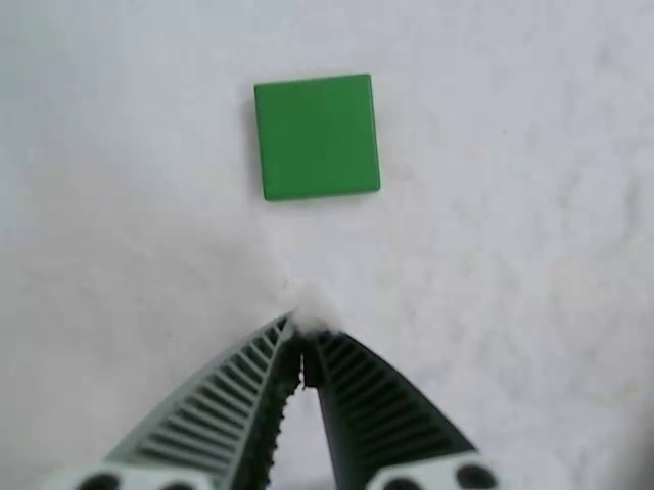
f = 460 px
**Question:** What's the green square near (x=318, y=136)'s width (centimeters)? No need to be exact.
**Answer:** I'd put it at 3 cm.

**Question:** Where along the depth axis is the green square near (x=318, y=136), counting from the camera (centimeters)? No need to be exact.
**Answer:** Approximately 14 cm.

